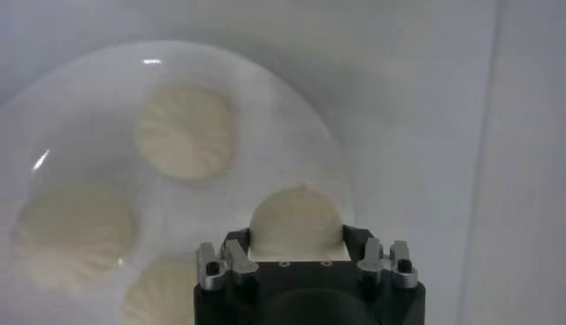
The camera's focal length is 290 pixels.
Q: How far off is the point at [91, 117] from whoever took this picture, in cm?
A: 23.6 centimeters
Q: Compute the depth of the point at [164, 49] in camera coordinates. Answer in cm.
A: 23.6 centimeters
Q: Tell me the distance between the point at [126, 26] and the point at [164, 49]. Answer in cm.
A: 5.0 centimeters
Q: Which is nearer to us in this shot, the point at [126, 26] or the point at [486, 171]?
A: the point at [126, 26]
